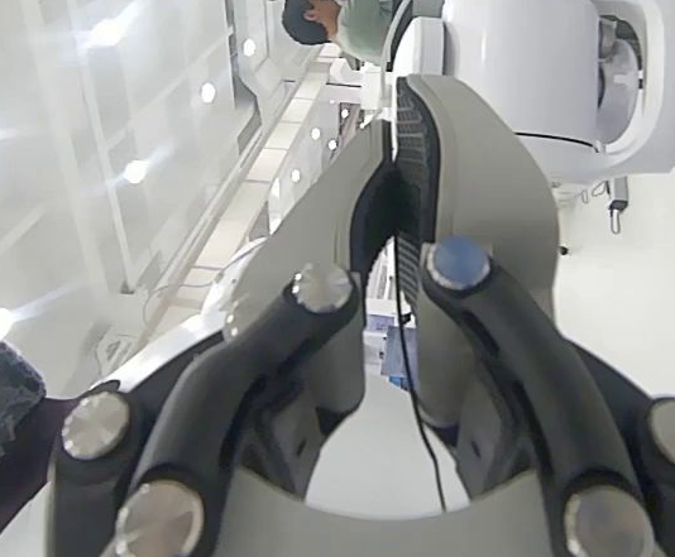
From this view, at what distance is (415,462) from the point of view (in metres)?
0.539

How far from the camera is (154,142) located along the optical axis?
573.8 centimetres

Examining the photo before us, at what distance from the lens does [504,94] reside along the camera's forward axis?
0.244 m

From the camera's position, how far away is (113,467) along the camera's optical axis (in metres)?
0.079

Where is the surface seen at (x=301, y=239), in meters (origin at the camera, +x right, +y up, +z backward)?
(-0.005, 0.007, -0.101)

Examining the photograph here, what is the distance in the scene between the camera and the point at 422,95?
0.109 metres

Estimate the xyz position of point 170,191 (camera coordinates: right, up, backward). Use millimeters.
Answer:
(-1615, 864, -6130)

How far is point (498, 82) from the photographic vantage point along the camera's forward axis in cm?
24.5

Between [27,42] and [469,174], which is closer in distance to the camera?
[469,174]

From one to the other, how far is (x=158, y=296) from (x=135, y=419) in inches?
243.76

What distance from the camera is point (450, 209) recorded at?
9.9 centimetres

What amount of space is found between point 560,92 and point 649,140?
0.040 m

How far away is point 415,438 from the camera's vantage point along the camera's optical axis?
55.7 cm

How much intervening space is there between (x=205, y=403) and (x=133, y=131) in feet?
18.995

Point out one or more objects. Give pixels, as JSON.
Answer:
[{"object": "black zip tie", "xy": [411, 364]}]

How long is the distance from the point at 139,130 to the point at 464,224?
19.122ft

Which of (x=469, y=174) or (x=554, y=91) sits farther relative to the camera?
(x=554, y=91)
